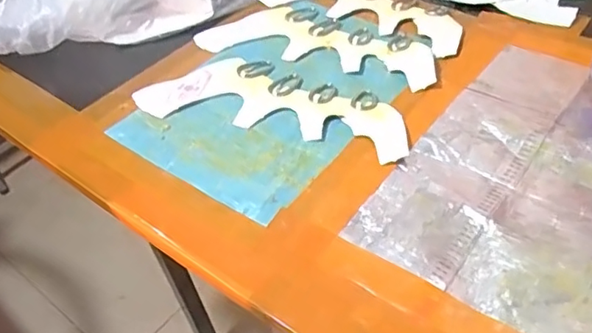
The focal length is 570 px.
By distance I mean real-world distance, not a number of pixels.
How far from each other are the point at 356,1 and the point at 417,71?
5.12 inches

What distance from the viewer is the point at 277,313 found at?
1.043 feet

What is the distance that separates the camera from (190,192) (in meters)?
0.39

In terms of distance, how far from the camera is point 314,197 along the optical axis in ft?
1.24

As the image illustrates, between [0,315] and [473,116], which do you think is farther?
[0,315]

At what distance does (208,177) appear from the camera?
0.40 metres

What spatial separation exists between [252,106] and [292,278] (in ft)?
0.55

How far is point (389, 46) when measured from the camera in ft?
1.61

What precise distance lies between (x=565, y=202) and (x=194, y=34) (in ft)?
1.16

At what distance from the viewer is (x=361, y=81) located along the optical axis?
0.46 metres

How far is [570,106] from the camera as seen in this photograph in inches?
16.20

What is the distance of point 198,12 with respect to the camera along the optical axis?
1.818 ft

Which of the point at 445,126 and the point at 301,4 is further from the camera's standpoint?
the point at 301,4

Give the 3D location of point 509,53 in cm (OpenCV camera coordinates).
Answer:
(17.3, -9.1, 46.1)

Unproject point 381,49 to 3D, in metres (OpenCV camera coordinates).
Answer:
(0.073, -0.100, 0.489)

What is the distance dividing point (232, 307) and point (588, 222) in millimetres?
920

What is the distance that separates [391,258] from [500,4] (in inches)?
11.77

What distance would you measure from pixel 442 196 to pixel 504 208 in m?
0.04

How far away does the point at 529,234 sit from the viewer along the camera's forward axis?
334 millimetres

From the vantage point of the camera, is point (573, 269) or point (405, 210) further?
point (405, 210)

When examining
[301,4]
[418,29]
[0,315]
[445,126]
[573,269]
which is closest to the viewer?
[573,269]

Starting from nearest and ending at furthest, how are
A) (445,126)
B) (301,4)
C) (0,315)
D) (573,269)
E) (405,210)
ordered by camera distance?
(573,269) < (405,210) < (445,126) < (301,4) < (0,315)

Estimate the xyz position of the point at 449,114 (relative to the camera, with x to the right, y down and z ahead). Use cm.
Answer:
(11.1, -3.8, 41.4)
